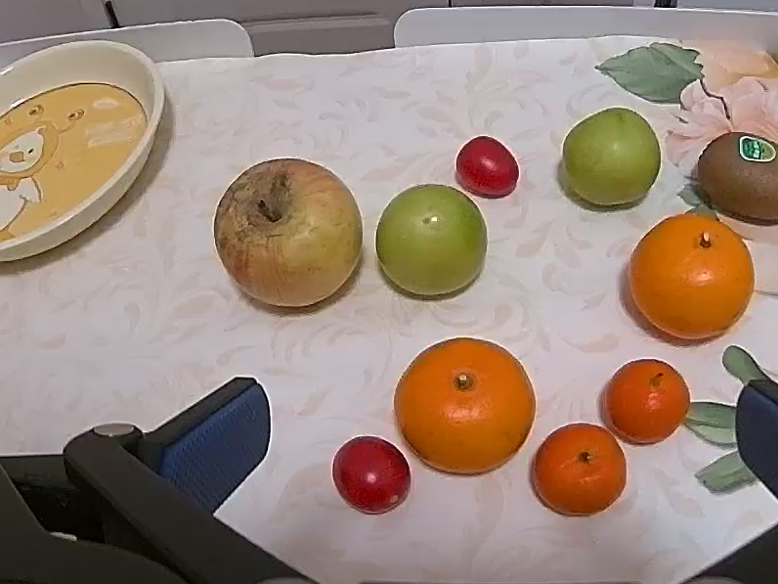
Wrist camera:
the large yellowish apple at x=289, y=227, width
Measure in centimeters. 7 centimeters
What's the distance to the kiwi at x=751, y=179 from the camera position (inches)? 15 inches
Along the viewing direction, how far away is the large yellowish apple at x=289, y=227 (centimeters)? 32 centimeters
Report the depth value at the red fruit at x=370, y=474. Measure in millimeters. 278 millimeters
